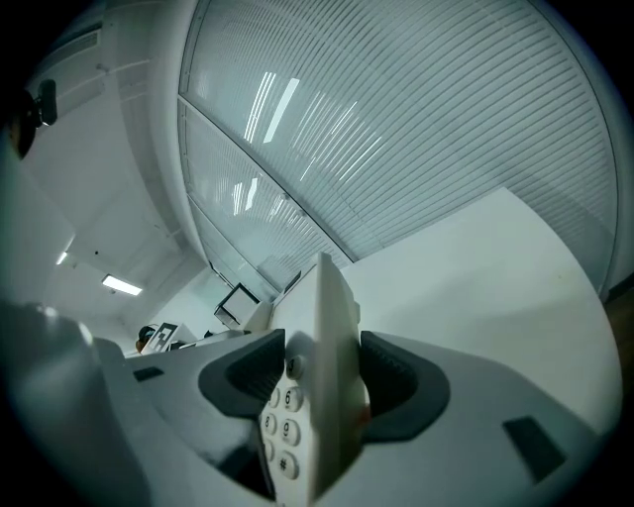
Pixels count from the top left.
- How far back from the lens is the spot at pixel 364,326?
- About 31.6 cm.
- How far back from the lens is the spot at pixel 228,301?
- About 159.4 cm.
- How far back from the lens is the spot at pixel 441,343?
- About 15.8 cm.
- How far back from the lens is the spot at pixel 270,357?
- About 8.5 cm.
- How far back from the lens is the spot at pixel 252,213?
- About 88.5 cm.
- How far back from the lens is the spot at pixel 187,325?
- About 299.9 cm.
